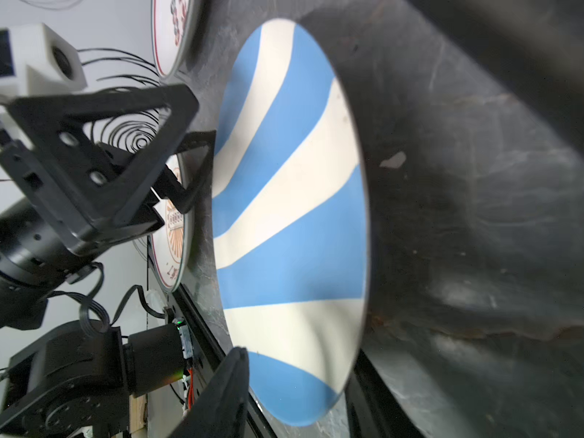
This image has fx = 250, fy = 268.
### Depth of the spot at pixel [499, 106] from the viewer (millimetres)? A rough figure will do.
approximately 76 millimeters

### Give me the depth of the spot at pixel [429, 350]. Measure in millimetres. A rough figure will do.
approximately 95 millimeters

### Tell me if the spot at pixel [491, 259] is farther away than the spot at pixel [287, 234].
no

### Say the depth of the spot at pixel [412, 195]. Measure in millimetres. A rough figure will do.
approximately 98 millimeters

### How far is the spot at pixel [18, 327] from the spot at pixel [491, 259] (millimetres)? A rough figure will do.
approximately 294 millimeters

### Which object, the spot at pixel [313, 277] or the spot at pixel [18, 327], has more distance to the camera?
the spot at pixel [18, 327]

